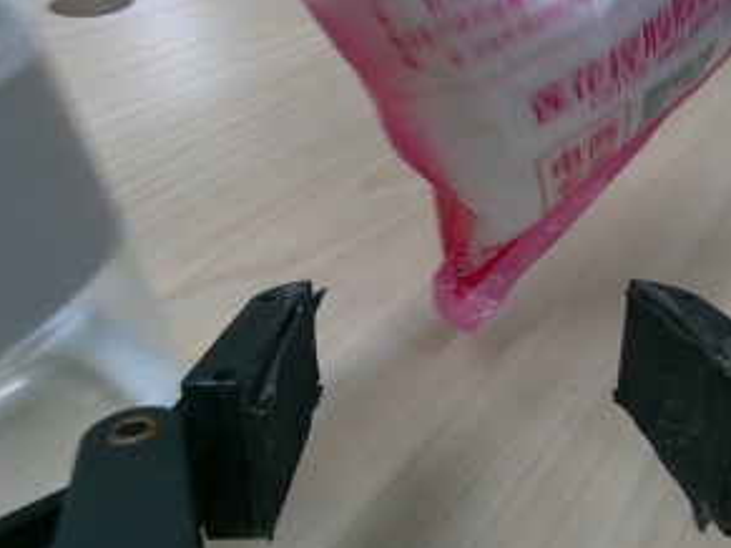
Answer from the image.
1. Let me know the depth of the point at x=302, y=509.
137 mm
2. How far into the scene is the point at x=262, y=91, counting from the camera?
287 mm
3. From the camera's viewpoint, is the point at x=350, y=260 closer in than the point at x=111, y=458?
No
4. what depth is the point at x=611, y=192 at
229 mm
